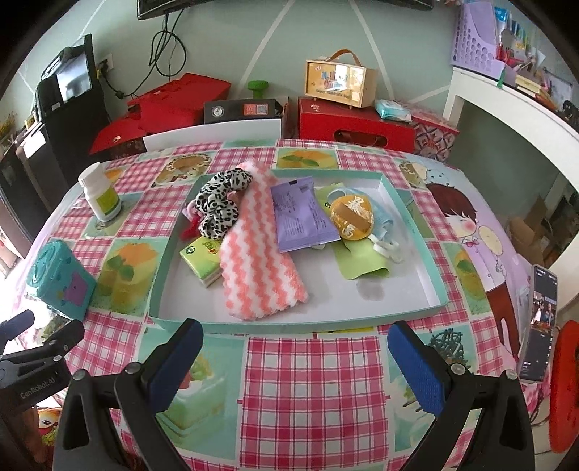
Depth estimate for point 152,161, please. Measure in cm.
About 40.9 cm.
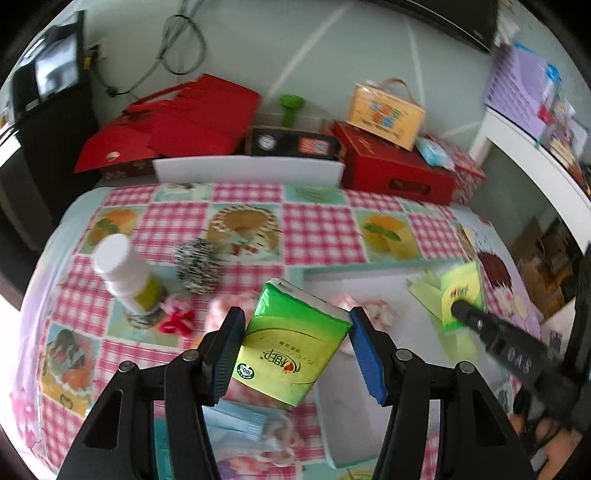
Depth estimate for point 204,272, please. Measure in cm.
About 25.7 cm.
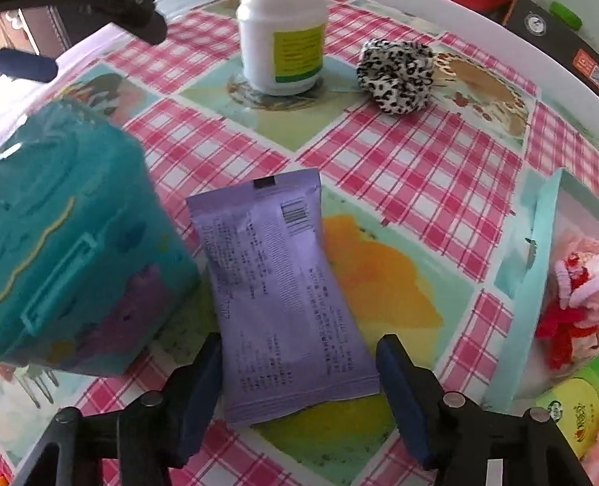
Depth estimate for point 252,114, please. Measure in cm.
About 19.0 cm.
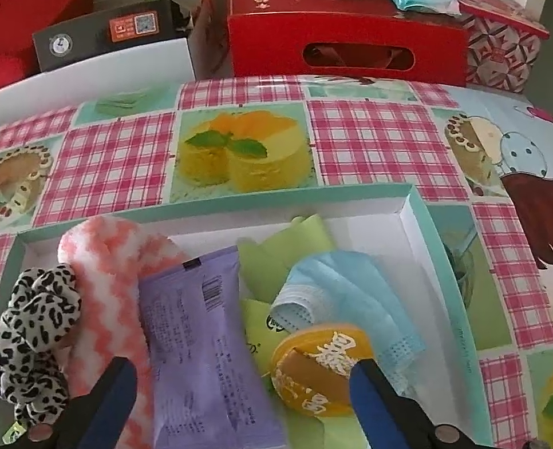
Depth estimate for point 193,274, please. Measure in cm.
About 17.9 cm.
